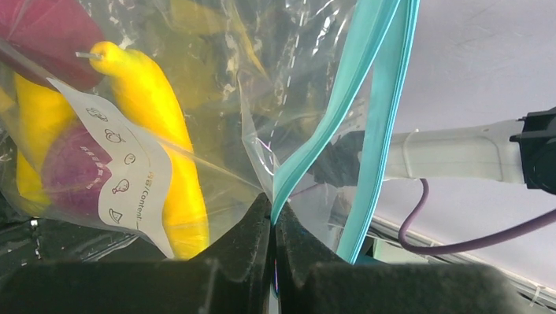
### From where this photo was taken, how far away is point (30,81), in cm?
22.1 cm

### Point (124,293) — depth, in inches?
1.2 in

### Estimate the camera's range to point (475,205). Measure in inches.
28.4 in

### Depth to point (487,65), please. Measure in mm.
633 mm

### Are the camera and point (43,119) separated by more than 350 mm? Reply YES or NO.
NO

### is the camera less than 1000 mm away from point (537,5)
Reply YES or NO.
YES

